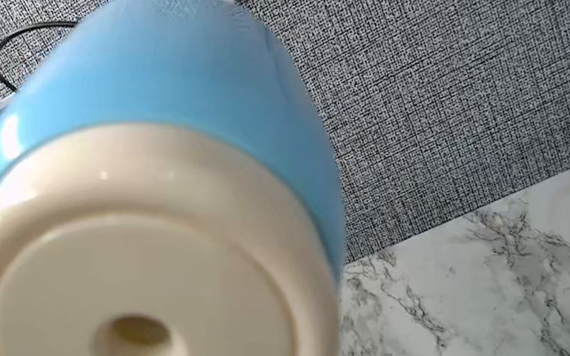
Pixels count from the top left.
**Question:** Estimate the distance between the camera and point (358, 242).
(1) 45.5 cm (2) 78.4 cm
**Answer:** 2

**Question:** Compute the depth of point (346, 28) in camera coordinates.
(1) 37.4 cm (2) 68.8 cm (3) 20.4 cm (4) 11.1 cm
**Answer:** 2

**Question:** What's the distance to point (399, 75) from the camera position?
(1) 71.7 cm (2) 127.1 cm
**Answer:** 1

**Question:** i need the depth for point (539, 220)
(1) 31.6 cm (2) 65.5 cm
**Answer:** 2

